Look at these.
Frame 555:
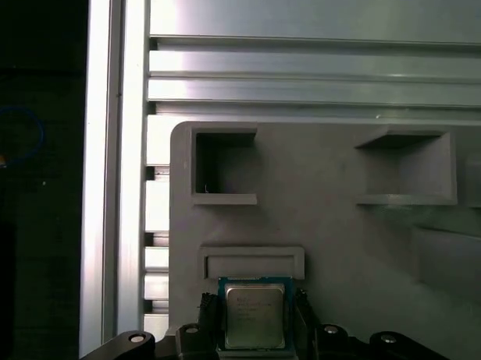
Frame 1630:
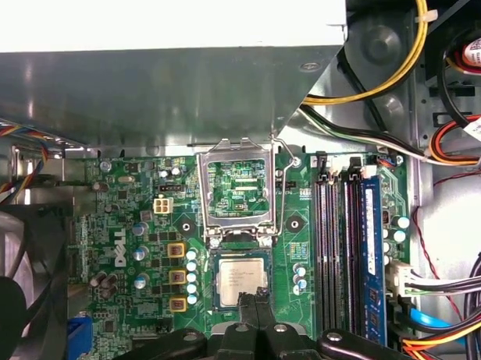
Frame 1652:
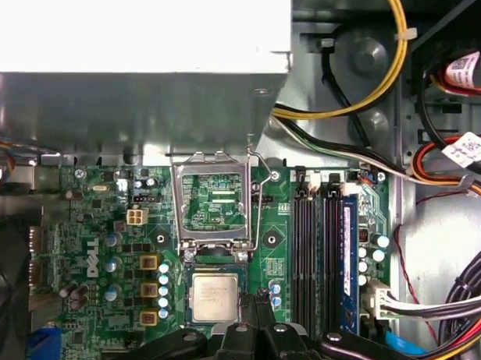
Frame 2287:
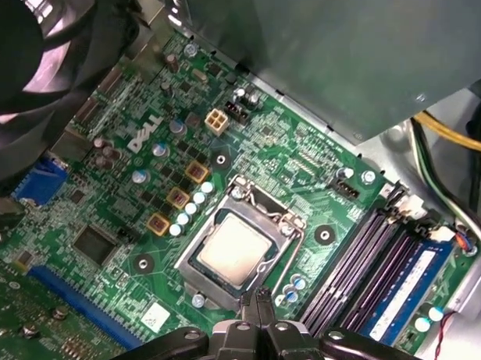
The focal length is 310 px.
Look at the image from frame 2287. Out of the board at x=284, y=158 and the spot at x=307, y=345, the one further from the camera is the board at x=284, y=158.
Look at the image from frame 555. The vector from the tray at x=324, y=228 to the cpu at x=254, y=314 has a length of 6.5 centimetres.
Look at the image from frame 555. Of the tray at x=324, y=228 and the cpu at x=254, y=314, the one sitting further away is the tray.
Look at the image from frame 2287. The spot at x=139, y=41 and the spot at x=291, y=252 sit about 14.1 centimetres from each other.
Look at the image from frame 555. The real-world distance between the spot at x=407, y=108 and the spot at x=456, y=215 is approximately 7.1 centimetres.
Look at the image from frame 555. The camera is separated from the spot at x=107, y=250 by 18.3 centimetres.
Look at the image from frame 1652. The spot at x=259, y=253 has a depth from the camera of 20.9 centimetres.
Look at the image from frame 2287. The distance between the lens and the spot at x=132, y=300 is 17.4 centimetres.
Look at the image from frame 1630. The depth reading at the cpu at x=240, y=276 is 20.5 centimetres.
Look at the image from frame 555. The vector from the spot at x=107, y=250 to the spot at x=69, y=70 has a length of 106.5 centimetres.
